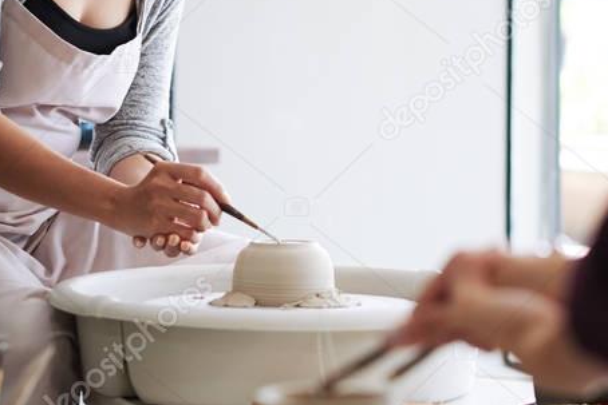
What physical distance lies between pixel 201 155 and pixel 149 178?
145 centimetres

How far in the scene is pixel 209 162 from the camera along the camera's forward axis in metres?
3.28

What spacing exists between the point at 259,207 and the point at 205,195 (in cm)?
201

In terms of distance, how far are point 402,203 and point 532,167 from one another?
511 mm

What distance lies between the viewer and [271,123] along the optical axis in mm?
3780

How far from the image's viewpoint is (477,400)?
5.48 feet

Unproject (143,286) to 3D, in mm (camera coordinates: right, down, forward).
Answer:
(-185, 98, 1726)

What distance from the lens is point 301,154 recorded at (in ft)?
12.6

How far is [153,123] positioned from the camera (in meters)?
2.16

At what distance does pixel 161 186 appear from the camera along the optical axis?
1746mm

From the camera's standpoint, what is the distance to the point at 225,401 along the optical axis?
1474 millimetres

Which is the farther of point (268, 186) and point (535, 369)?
point (268, 186)

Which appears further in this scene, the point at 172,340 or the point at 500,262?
the point at 172,340

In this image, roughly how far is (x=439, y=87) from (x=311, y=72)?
1.45 ft

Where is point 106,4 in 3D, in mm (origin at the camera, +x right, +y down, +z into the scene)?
(-271, -272, 2024)

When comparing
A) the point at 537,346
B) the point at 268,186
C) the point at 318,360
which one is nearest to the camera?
the point at 537,346

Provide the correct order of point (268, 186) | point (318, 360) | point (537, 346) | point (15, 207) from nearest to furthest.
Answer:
point (537, 346) → point (318, 360) → point (15, 207) → point (268, 186)

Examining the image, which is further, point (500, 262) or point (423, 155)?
point (423, 155)

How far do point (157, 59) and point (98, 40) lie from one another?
195 mm

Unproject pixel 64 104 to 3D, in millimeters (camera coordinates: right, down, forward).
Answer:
(-325, -134, 2019)

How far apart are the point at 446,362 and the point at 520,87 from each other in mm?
2826

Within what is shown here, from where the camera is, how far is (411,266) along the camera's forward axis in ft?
13.9

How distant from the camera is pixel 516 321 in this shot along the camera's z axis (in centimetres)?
69
